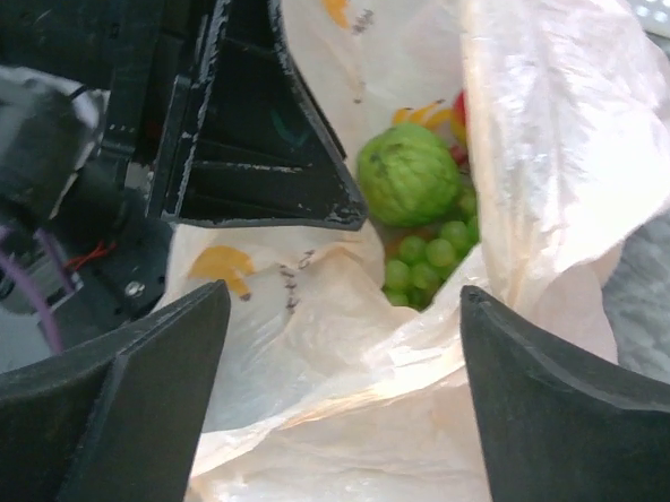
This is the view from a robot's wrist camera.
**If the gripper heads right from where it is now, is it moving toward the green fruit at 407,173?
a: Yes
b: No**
a

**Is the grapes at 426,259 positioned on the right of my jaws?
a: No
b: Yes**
b

